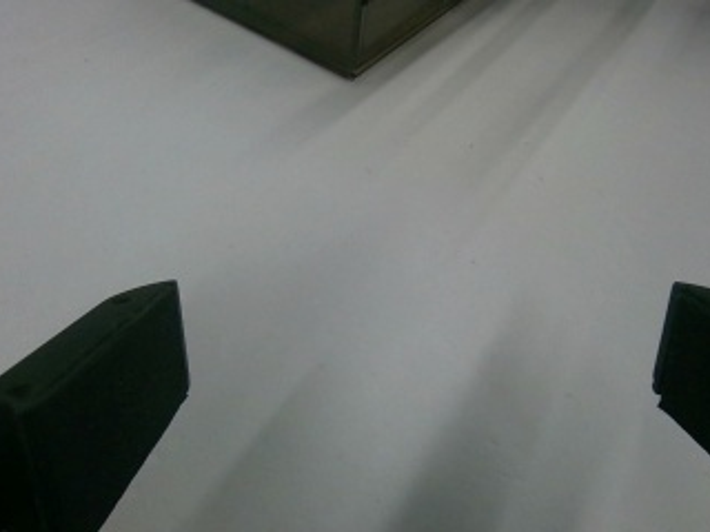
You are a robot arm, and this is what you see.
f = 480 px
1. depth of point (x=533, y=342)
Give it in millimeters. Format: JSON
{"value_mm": 147}
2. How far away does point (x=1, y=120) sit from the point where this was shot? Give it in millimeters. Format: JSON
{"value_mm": 178}
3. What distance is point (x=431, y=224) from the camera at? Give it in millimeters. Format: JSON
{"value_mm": 170}
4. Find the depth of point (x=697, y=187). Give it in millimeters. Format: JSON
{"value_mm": 198}
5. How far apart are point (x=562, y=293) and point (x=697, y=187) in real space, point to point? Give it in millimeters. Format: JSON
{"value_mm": 97}
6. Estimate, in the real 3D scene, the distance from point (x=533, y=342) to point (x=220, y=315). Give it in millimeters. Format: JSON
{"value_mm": 95}
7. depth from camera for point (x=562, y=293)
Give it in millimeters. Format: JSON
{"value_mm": 158}
